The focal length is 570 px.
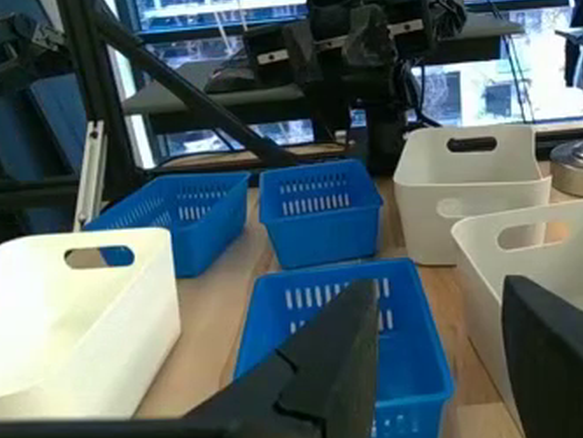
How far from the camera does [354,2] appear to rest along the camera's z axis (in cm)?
57.0

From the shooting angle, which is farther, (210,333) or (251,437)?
(210,333)

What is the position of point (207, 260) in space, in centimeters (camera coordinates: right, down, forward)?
(-7.9, 4.0, 58.0)

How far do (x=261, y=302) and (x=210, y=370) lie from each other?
0.213 feet

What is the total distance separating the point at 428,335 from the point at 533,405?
0.777 feet

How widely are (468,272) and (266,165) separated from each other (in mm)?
488

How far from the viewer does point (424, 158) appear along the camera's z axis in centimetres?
70.1

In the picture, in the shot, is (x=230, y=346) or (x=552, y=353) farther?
(x=230, y=346)

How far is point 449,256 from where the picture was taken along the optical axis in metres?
0.506

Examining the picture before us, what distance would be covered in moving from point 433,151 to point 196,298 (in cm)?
35.8

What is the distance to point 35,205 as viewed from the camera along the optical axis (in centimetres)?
82.0

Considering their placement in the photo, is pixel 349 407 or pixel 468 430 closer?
pixel 349 407

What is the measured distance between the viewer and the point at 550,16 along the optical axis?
3049mm

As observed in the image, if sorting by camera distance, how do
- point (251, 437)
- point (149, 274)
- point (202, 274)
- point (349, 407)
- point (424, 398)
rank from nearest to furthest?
point (251, 437) < point (349, 407) < point (424, 398) < point (149, 274) < point (202, 274)

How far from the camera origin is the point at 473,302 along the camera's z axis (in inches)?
14.58

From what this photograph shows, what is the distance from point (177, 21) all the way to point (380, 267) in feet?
10.777

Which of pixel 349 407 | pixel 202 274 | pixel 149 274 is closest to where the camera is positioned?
pixel 349 407

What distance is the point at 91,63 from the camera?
678 mm

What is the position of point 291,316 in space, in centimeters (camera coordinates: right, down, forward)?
(0.2, 7.1, 42.3)

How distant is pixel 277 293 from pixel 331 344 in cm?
34.5

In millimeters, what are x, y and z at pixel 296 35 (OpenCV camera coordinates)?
(7, -183, 569)

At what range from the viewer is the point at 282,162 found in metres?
0.796

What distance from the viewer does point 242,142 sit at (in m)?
0.779
